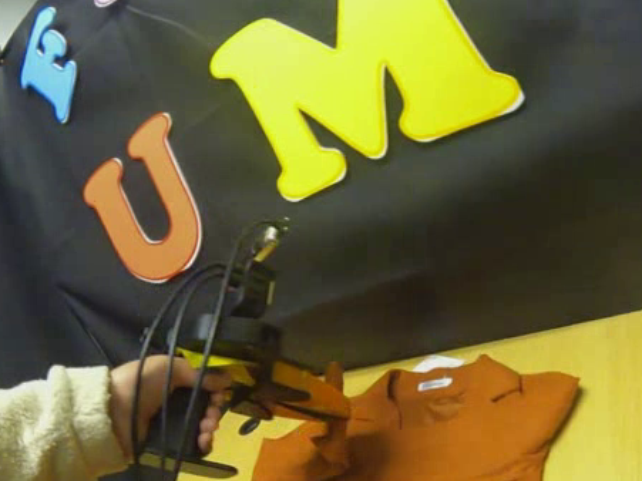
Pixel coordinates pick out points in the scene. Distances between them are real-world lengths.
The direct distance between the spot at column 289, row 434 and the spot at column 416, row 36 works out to 27.7 inches.
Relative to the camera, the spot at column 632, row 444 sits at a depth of 13.0 inches.
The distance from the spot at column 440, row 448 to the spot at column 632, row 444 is 8.9 inches.
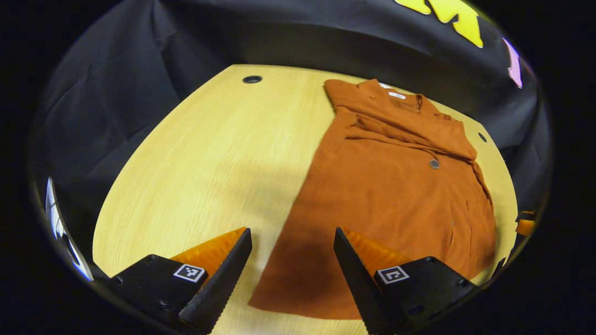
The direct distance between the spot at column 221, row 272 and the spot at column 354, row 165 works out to 8.1 inches.
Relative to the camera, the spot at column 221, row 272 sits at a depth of 2.8 inches.
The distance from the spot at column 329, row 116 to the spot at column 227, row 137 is 6.8 inches.
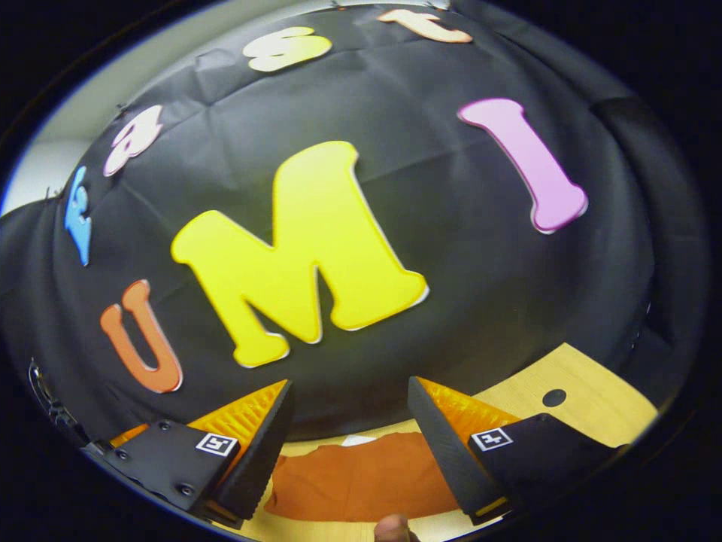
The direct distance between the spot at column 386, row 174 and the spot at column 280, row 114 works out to 7.7 inches.
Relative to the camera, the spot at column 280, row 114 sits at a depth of 10.7 inches.
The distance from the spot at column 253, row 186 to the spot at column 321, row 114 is 6.1 inches.
